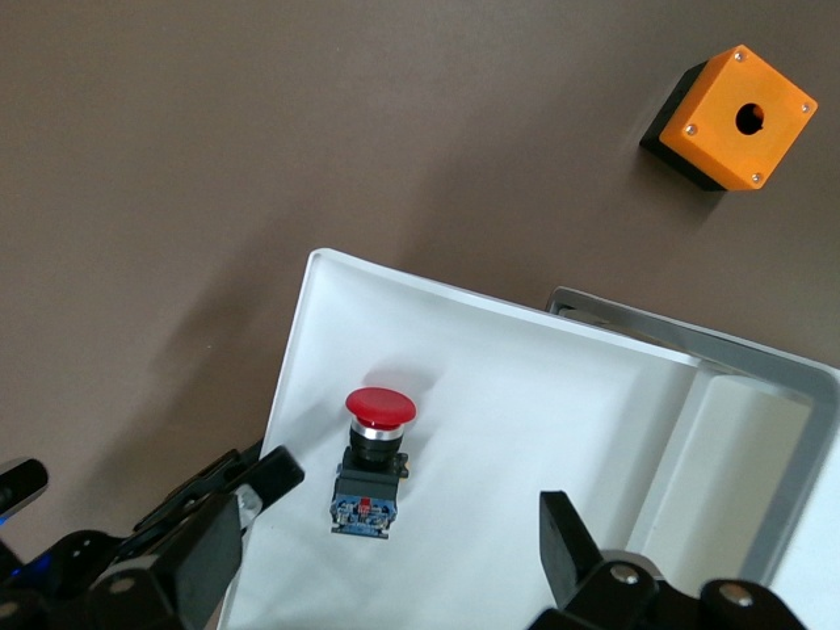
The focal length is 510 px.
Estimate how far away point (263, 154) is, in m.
0.40
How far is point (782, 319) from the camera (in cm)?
46.5
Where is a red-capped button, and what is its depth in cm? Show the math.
Position in the image: (381, 407)
Opposite edges: (348, 408), (415, 408)
Apparent span = 415 - 348 = 67 px
Actual span ≈ 3.6 cm
Depth = focal length * actual span / apparent span = 510 * 3.6 / 67 = 27.4 cm
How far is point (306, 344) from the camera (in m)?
0.28
